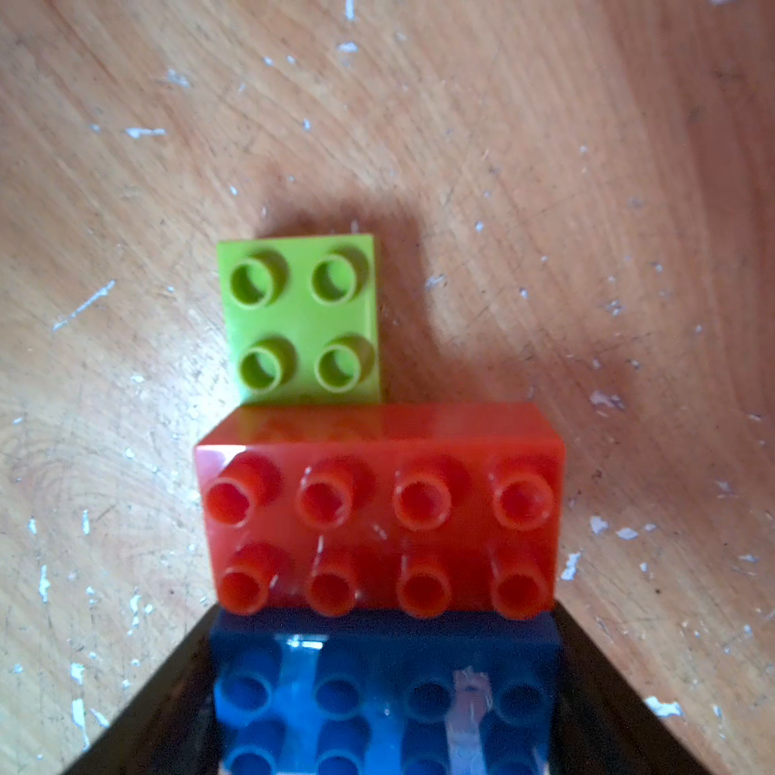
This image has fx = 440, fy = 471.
You're looking through the wrist camera. How would you move to aim straight at the lime brick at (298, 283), in centimetres? A rough figure will do. Count right and down as positive. -2, -7
How far in front of the tool tip does the lime brick sit along the gripper's pointing direction, ignoring sideways offset, in centimetres? A rough figure will do. 2
